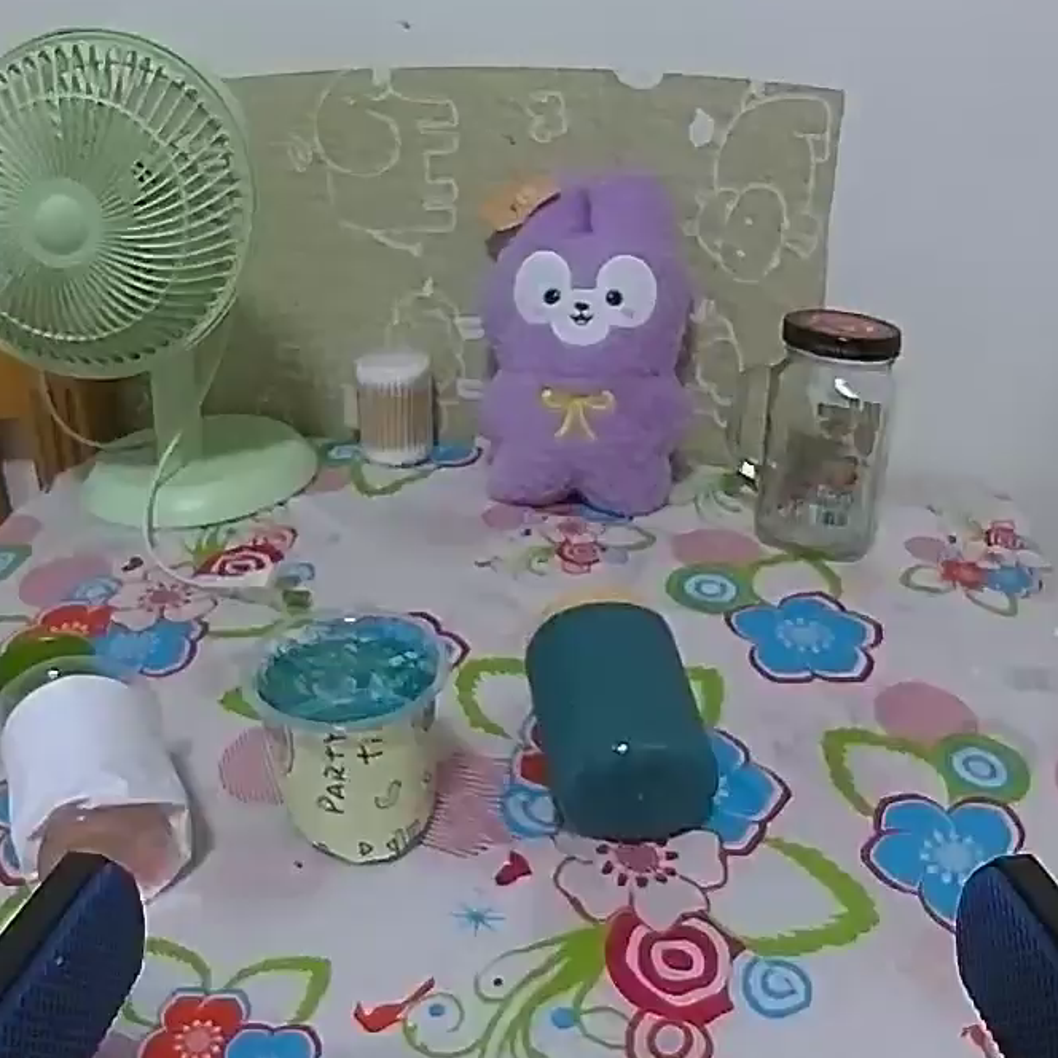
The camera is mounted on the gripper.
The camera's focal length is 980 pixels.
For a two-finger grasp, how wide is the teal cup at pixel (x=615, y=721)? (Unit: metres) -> Somewhere near 0.066 metres.
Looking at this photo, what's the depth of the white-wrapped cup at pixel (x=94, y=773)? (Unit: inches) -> The white-wrapped cup at pixel (x=94, y=773) sits about 12.5 inches away.
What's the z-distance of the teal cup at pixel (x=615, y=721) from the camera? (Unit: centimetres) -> Around 37.0 centimetres.
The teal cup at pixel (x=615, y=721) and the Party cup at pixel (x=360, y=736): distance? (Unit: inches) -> roughly 3.8 inches
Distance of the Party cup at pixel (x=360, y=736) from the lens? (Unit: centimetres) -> Approximately 33.8 centimetres.
